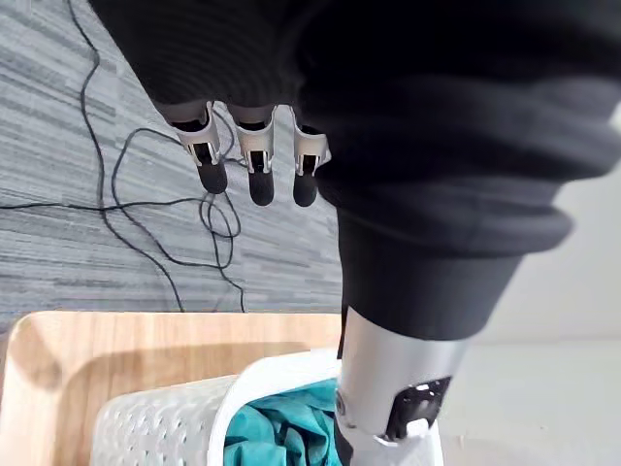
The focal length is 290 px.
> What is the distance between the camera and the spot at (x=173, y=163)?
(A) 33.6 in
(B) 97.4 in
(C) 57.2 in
A
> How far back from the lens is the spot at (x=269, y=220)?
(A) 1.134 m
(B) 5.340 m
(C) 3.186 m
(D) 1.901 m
A
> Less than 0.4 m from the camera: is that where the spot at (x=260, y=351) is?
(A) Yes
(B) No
A
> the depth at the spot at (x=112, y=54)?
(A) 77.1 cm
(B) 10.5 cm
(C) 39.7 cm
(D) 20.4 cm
A
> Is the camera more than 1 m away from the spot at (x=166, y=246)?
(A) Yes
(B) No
B
